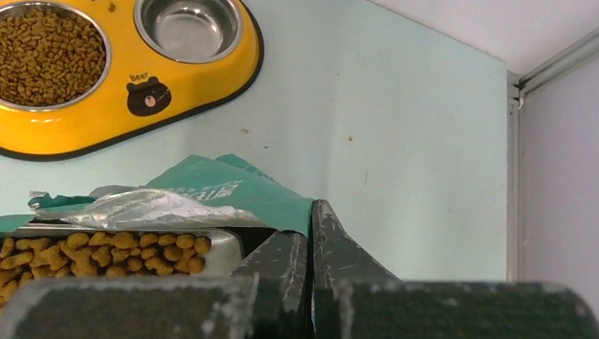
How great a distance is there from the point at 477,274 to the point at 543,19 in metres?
0.425

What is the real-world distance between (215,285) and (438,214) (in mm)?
605

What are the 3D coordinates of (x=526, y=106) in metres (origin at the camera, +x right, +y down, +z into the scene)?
(0.438, -0.121, 0.772)

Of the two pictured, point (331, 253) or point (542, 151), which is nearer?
point (331, 253)

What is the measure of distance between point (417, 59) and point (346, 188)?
275 millimetres

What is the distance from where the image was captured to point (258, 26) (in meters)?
0.602

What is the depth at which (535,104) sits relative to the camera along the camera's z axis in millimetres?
753

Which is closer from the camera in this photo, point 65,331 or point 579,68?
point 65,331

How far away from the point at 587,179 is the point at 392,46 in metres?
0.363

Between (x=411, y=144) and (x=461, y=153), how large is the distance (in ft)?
0.301

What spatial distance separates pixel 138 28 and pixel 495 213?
0.569 metres

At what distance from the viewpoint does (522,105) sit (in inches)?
30.29

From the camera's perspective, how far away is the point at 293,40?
2.028ft

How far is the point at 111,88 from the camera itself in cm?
46.4

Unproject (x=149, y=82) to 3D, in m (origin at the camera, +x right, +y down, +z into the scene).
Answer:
(-0.173, -0.101, 0.481)

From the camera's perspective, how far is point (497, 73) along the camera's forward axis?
2.409ft

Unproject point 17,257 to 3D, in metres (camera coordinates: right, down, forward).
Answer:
(-0.096, 0.030, 0.143)

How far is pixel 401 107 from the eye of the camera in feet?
2.101

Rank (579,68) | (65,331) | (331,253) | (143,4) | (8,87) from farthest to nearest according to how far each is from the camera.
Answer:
(579,68) > (143,4) > (8,87) > (331,253) > (65,331)

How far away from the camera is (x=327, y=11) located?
25.86 inches

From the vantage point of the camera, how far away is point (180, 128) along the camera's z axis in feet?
1.712

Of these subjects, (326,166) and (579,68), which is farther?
(579,68)

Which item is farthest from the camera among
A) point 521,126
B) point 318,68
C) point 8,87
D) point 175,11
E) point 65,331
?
point 521,126
